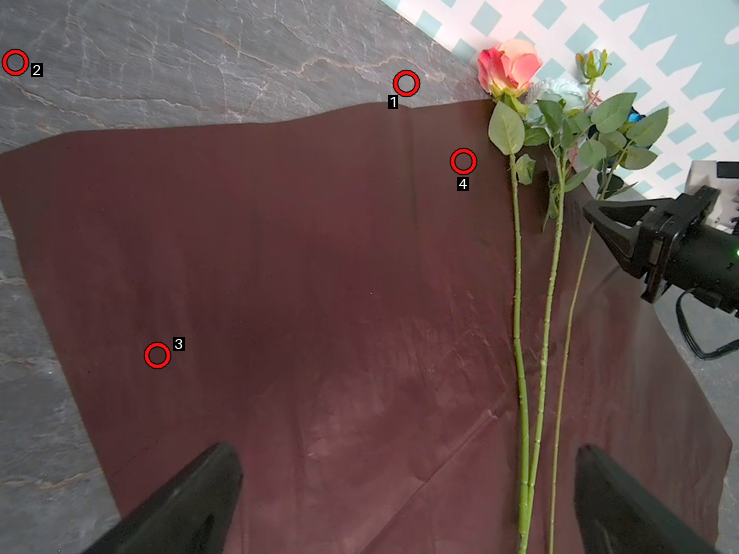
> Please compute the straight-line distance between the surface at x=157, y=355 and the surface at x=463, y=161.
31.7 centimeters
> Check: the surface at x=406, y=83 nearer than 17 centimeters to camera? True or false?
False
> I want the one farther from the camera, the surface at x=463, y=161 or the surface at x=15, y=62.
The surface at x=463, y=161
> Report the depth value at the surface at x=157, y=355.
19.8 centimeters
